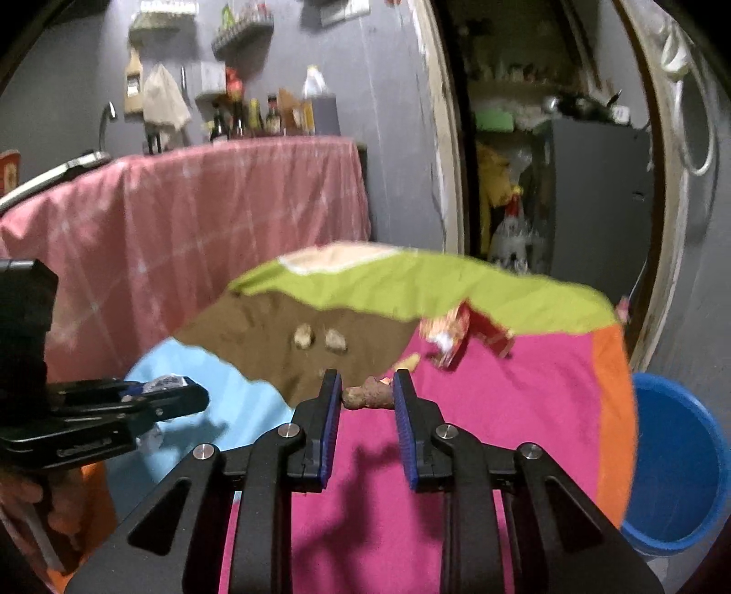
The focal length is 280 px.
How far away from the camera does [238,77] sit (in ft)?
2.489

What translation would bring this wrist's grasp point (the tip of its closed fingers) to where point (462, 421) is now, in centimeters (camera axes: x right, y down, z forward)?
(6.1, 3.6, 2.7)

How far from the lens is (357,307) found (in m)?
0.319

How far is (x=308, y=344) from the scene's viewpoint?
255 mm

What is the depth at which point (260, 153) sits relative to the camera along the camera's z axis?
1.360 feet

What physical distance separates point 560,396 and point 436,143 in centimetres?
69.8

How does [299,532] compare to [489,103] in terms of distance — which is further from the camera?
[489,103]

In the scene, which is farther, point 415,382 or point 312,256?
point 312,256

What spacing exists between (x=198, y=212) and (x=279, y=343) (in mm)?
246

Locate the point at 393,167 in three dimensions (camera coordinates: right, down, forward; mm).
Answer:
(87, -386, 721)

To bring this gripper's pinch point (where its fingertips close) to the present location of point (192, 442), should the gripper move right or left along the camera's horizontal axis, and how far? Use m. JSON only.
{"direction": "left", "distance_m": 0.125}

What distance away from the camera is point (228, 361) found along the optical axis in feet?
0.778

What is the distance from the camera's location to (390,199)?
2.528 feet

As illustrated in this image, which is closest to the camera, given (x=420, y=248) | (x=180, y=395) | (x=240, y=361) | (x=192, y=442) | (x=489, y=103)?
(x=180, y=395)

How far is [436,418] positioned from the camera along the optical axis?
0.280 ft

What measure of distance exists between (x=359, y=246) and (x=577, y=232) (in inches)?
36.09

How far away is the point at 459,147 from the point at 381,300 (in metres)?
0.616

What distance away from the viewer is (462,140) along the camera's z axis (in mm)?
695

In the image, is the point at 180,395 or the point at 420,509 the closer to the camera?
the point at 420,509

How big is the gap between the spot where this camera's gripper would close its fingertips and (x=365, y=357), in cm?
10.5

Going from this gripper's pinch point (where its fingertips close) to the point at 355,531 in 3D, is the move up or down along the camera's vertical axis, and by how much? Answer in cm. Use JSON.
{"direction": "down", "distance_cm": 7.3}

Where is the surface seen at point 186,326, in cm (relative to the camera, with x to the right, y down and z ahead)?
(-22.2, 2.8, 30.3)

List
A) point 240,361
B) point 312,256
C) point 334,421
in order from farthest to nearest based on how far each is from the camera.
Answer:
point 312,256
point 240,361
point 334,421

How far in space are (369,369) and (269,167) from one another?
406 mm

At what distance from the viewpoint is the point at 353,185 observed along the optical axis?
0.668m

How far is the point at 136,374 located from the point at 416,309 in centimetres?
32.2

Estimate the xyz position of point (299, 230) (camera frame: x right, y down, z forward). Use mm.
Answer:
(-123, -146, 529)
